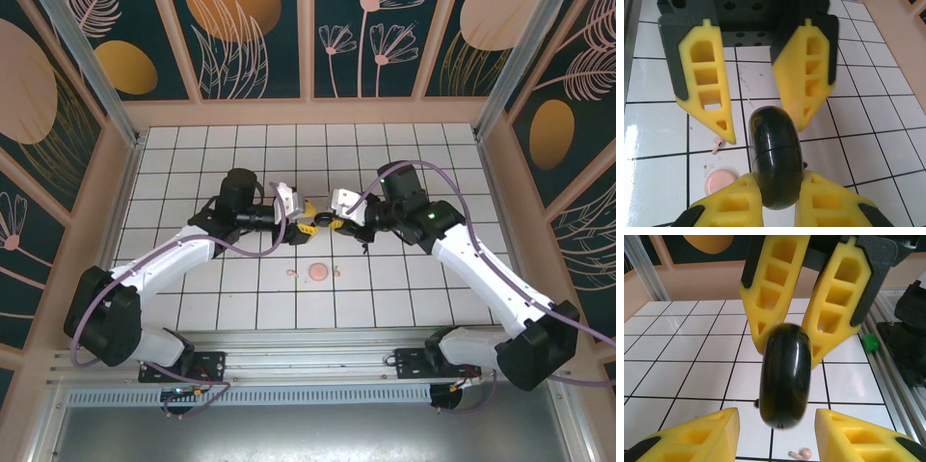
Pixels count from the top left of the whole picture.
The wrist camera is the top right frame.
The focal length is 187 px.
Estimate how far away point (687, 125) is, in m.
0.329
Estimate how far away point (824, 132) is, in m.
0.398
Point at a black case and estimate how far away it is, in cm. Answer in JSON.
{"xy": [775, 156], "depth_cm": 7.4}
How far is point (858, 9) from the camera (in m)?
0.665
